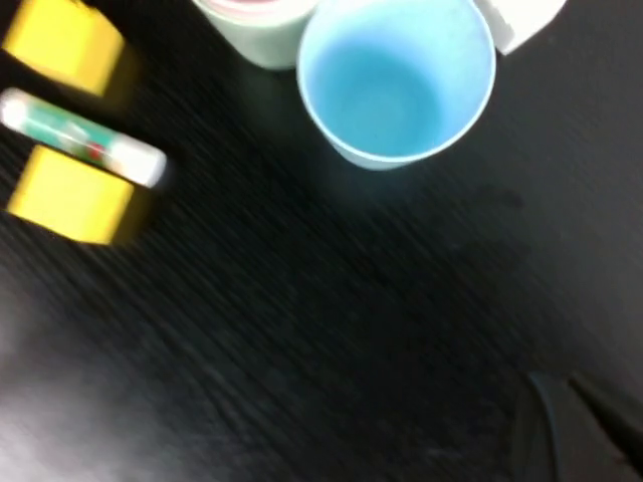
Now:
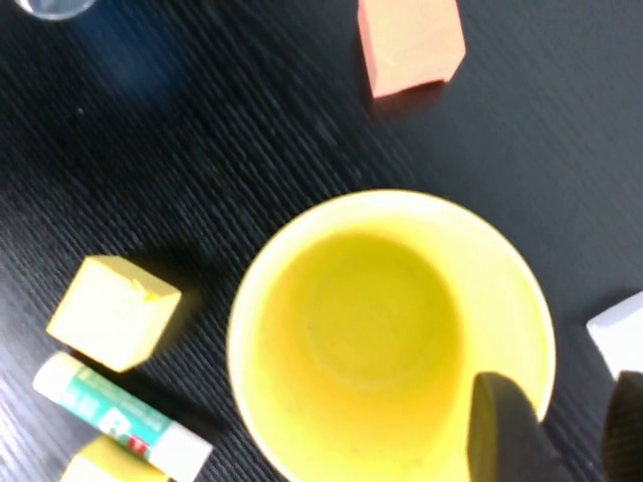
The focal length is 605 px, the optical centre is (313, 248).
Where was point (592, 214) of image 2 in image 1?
out of view
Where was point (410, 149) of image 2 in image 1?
out of view
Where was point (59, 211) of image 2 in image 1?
out of view
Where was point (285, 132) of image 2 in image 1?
out of view
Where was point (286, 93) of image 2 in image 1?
out of view
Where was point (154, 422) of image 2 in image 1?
[109, 134]
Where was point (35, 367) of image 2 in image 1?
[0, 112]
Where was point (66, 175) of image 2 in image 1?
out of view
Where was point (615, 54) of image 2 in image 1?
out of view
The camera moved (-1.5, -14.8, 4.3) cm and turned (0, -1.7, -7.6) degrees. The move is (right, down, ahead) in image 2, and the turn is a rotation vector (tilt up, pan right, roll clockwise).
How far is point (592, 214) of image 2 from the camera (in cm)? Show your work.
Same point in image 1: out of view, so can't triangulate
Depth ~ 27.2 cm
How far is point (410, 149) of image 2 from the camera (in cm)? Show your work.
Same point in image 1: out of view, so can't triangulate
Depth ~ 27.5 cm
